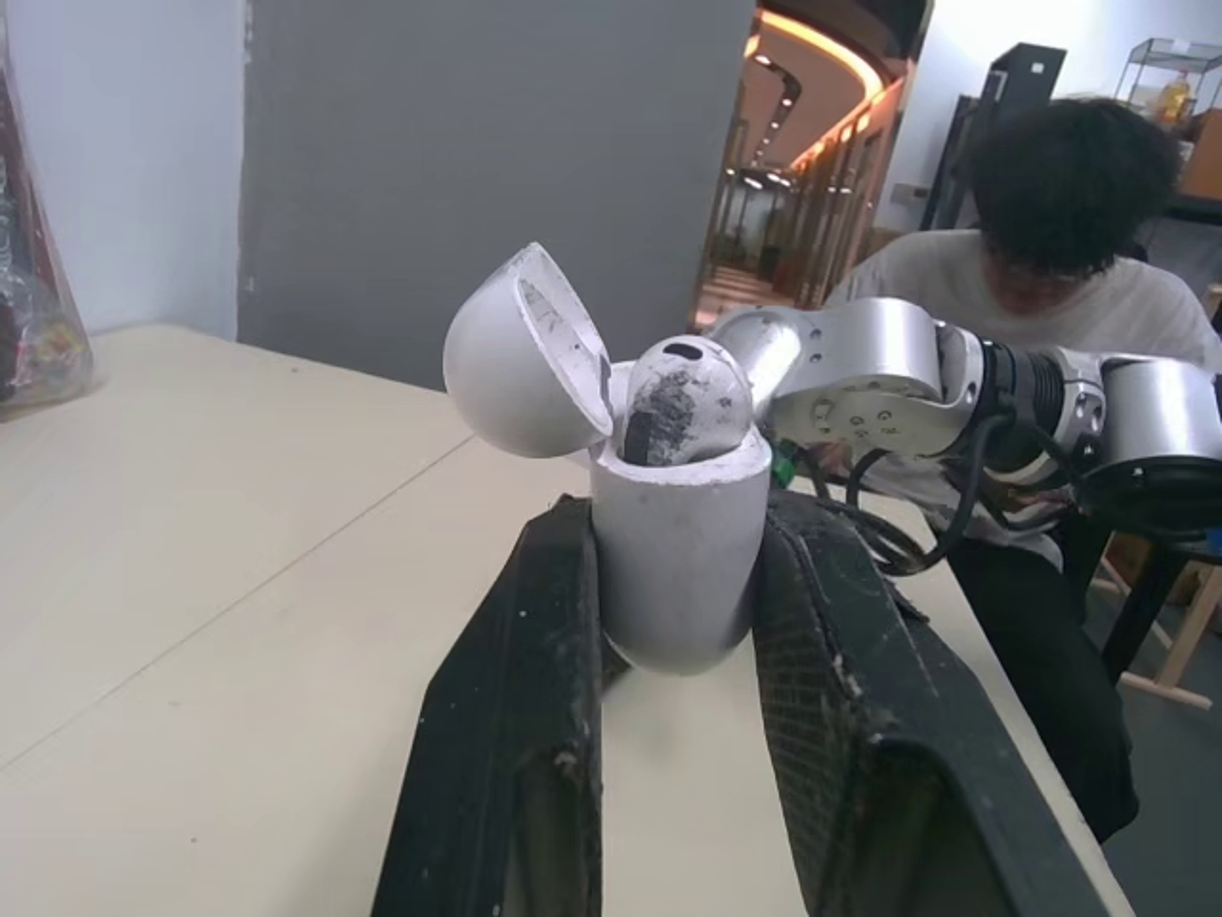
Width across the earbud, please. Measure in mm.
=> Something like 13mm.
